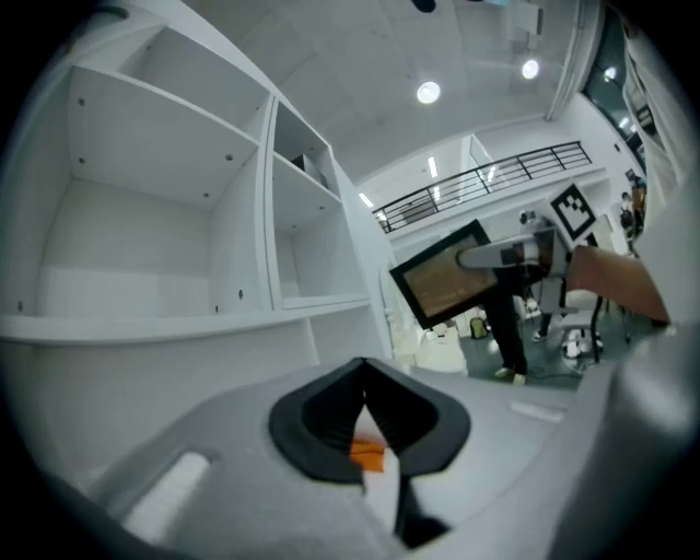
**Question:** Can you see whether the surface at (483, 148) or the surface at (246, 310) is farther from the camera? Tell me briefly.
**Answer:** The farther one is the surface at (483, 148).

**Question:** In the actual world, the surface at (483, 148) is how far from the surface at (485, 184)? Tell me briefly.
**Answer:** Around 1.35 m.

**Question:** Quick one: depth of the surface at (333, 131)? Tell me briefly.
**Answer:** Estimated at 3.21 m.

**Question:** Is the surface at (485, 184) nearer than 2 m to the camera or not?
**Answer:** No.

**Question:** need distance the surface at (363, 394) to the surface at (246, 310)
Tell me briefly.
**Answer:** Best guess: 0.20 m.

